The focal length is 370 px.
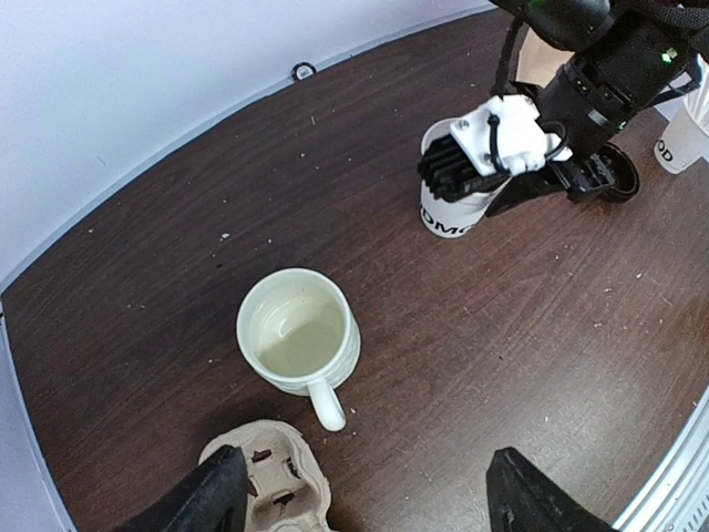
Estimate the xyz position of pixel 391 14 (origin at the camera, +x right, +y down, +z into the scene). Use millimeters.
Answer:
(46, -449, 530)

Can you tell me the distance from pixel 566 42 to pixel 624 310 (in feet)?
1.088

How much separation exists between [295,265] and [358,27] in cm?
42.1

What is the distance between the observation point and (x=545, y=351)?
0.353 meters

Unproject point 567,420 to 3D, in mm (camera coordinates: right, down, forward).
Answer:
(209, 147, 326)

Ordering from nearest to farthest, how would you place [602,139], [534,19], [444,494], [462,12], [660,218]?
[534,19] → [602,139] → [444,494] → [660,218] → [462,12]

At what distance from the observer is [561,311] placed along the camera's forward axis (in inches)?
14.50

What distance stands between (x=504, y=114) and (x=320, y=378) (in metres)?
0.227

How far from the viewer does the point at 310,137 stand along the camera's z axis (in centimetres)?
45.6

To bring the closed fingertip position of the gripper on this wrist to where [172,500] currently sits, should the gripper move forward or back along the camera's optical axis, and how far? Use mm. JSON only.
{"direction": "back", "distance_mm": 31}

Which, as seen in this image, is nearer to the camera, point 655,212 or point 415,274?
point 415,274

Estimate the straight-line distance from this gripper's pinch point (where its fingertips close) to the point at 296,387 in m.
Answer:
0.201

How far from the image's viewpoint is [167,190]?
1.415 feet

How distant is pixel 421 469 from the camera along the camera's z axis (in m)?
0.314

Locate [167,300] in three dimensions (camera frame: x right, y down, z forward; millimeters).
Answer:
(-220, 26, 377)

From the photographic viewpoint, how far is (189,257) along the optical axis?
39.6cm

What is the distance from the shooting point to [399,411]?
0.335 meters

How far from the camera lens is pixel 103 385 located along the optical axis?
34.0 cm

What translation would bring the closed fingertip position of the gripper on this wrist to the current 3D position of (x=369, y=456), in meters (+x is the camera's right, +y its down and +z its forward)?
(0.003, 0.113, 0.227)

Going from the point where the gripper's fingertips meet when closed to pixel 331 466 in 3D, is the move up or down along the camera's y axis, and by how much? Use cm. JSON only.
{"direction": "down", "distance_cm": 12.3}

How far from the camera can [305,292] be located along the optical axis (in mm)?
317

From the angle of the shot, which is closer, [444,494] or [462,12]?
[444,494]

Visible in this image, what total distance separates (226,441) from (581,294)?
1.293ft

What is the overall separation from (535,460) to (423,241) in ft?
0.852

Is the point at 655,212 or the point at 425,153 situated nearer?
the point at 425,153

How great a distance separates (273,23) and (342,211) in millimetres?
298

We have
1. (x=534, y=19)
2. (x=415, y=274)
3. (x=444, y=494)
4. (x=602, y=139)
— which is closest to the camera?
(x=534, y=19)
